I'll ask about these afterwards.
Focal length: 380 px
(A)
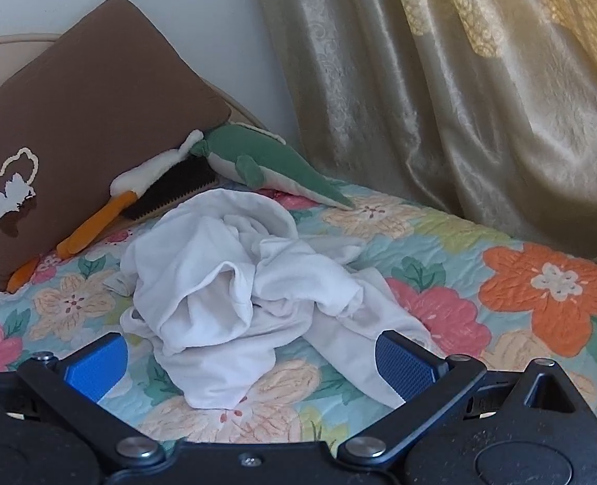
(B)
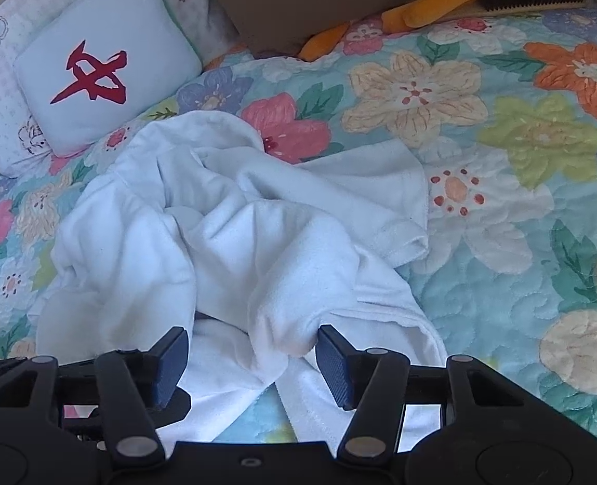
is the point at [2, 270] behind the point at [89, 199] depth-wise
yes
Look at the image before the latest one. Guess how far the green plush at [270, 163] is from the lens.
around 0.642 m
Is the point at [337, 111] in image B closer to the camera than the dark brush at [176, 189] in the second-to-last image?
yes
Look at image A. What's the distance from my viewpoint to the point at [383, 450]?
around 0.057 m
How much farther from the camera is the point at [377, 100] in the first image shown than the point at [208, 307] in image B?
0.601 m
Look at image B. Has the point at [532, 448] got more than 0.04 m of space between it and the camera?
yes
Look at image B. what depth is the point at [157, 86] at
around 0.558 m
